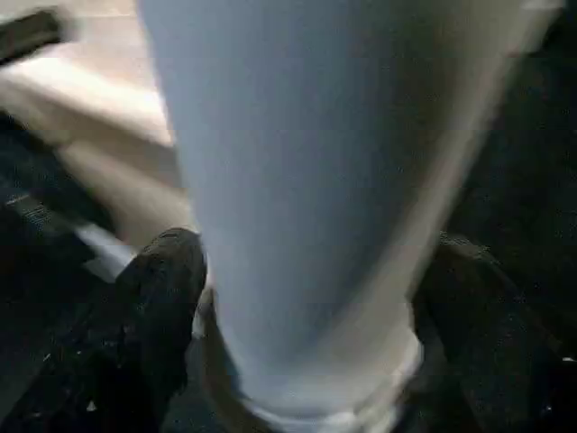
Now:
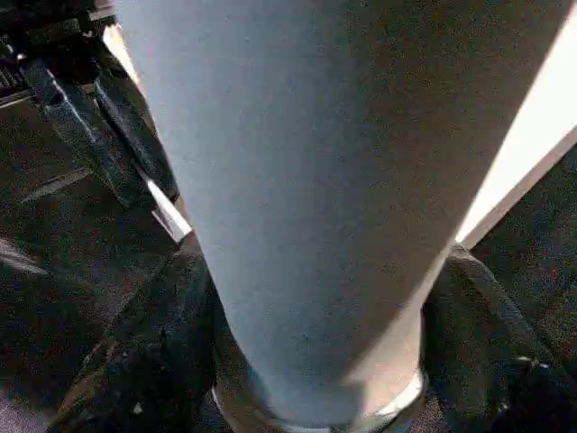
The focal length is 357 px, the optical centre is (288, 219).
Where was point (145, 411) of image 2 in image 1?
on the gripper
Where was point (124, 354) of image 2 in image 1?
on the gripper
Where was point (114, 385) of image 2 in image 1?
on the gripper
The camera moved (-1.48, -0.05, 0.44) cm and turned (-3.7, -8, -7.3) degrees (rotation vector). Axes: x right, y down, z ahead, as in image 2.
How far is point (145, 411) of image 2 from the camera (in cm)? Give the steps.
In image 1: it moves with the camera, so can't triangulate
Depth by eye ≈ 6.2 cm
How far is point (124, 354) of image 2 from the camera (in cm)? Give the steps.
In image 1: it moves with the camera, so can't triangulate
Depth by eye ≈ 6.0 cm
